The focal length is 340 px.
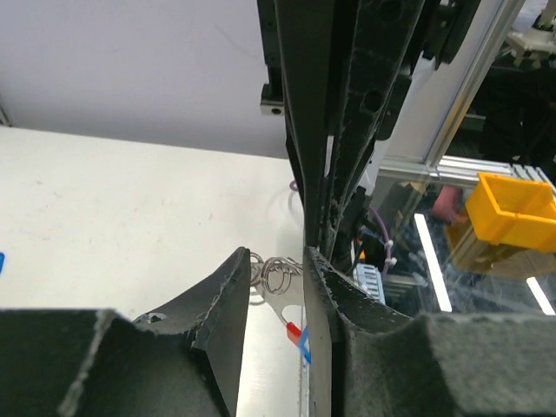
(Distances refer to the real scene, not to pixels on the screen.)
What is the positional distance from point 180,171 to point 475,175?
0.664 m

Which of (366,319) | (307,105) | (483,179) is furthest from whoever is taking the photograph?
(483,179)

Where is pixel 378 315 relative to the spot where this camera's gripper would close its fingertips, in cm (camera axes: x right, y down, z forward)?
(2.2, 0.5, -7.4)

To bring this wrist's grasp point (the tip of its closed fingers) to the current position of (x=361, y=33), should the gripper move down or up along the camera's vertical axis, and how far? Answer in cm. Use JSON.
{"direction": "up", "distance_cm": 8.3}

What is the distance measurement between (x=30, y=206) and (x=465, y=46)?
833 mm

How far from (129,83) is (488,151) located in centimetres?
191.3

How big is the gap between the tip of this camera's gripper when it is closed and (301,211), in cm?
49.4

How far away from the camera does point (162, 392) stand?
49 millimetres

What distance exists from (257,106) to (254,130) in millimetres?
62

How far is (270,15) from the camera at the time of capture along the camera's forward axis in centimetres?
13.9

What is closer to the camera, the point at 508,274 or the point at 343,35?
the point at 343,35

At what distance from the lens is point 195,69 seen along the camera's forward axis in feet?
2.234

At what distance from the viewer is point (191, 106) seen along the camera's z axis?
0.739m

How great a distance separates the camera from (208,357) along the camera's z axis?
6.3cm

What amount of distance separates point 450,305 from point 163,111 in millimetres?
678

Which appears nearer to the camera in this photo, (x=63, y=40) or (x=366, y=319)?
(x=366, y=319)

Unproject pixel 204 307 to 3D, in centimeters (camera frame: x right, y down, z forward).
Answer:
(-1.8, 2.3, 8.2)

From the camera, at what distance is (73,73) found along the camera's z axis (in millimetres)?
708

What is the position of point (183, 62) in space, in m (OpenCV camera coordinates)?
(-0.188, -0.297, 0.671)

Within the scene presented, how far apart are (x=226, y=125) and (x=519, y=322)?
0.774 metres

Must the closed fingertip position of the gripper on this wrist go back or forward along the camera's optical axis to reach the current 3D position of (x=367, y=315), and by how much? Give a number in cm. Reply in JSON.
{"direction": "back", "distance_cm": 7.4}

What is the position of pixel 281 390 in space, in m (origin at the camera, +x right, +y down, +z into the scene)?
(0.004, 0.219, 0.415)

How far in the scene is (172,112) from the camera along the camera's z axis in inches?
29.65

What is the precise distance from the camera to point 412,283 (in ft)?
1.804

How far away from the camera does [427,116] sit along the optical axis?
72.8 centimetres

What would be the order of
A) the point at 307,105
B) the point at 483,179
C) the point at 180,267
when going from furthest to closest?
the point at 483,179
the point at 180,267
the point at 307,105
